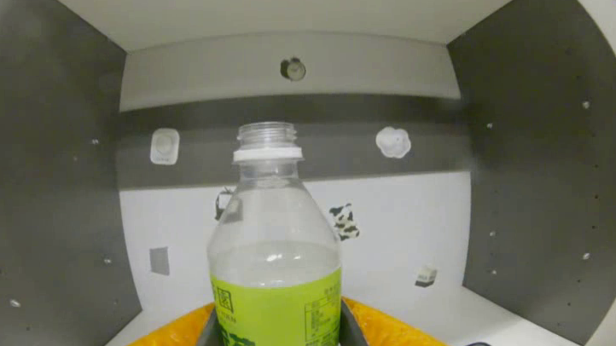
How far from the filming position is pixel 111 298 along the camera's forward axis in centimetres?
22.0

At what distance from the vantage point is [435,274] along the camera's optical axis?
0.337m

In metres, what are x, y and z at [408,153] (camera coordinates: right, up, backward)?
(0.128, 0.028, -0.331)

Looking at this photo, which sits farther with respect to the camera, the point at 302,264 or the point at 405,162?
the point at 405,162

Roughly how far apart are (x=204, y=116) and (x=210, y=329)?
266mm

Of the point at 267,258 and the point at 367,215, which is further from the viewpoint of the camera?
the point at 367,215

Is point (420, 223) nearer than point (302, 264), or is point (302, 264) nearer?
point (302, 264)

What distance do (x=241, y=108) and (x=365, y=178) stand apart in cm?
17.5

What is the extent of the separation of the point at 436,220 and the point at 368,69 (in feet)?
0.799

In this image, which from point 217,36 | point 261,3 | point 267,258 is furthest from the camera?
point 217,36

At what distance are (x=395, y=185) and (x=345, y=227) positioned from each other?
0.085 meters

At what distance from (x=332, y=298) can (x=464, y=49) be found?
395 millimetres

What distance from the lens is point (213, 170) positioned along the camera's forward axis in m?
0.300

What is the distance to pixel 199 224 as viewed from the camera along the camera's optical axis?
29.6cm

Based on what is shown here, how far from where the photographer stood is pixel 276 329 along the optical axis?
0.306ft

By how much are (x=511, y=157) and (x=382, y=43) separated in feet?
0.787

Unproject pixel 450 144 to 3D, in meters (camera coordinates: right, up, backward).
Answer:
(0.199, 0.046, -0.341)

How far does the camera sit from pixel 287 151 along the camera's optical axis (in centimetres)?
11.6

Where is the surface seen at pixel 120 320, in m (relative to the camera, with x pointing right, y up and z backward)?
(-0.222, -0.202, -0.225)

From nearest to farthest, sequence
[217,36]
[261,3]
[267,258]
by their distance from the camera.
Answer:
[267,258] < [261,3] < [217,36]

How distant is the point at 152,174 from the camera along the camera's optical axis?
289mm

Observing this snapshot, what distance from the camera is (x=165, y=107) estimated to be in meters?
0.294

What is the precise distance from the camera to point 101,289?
208 millimetres
